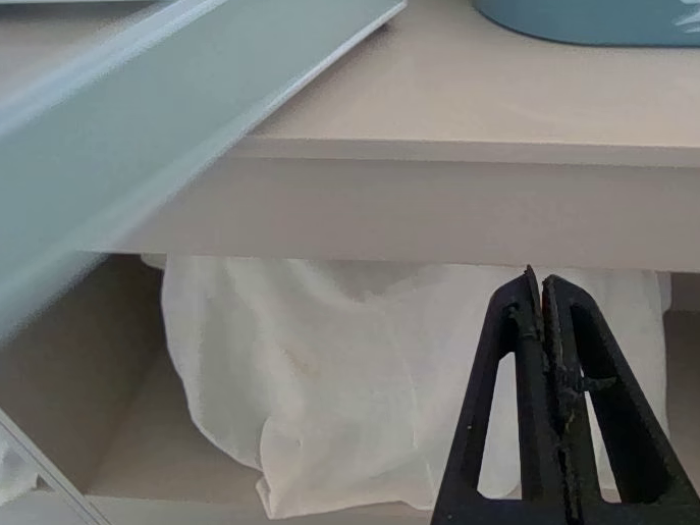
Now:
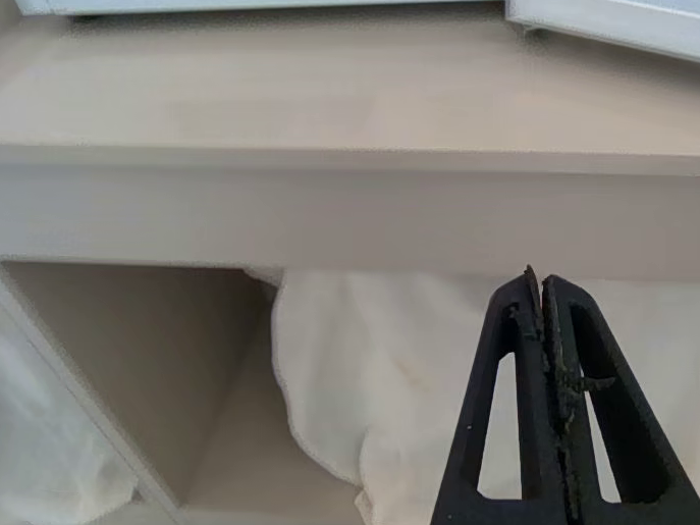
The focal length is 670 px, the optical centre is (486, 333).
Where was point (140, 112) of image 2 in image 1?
out of view
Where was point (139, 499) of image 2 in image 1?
[43, 486]
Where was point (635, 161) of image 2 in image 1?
[435, 146]
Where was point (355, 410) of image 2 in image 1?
[251, 396]
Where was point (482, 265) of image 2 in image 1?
[317, 248]
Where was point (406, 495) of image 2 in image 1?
[304, 481]
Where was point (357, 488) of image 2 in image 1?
[258, 474]
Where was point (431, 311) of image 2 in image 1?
[311, 297]
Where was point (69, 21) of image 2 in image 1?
out of view
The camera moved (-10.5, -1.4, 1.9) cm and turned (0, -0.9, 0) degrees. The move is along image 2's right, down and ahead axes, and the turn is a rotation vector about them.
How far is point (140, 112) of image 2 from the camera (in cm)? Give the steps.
Same point in image 1: out of view, so can't triangulate
Estimated depth ≈ 40.7 cm
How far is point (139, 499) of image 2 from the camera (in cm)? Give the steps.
Same point in image 1: (43, 486)
Lens distortion: small
With the camera's turn undone = (43, 486) rotated by (0, 0.9, 0) degrees = (58, 484)
Parallax in x = 58 − 139 = -81 px
Pixels from centre = 58 − 486 = -428 px
Depth = (focal length × move right − pixels from centre × move ahead) ÷ parallax = (670 × (-10.5) − (-428) × 1.9) ÷ (-81) = (-7035 − (-813.2)) ÷ (-81) = -6221.8 ÷ (-81) = 76.8 cm
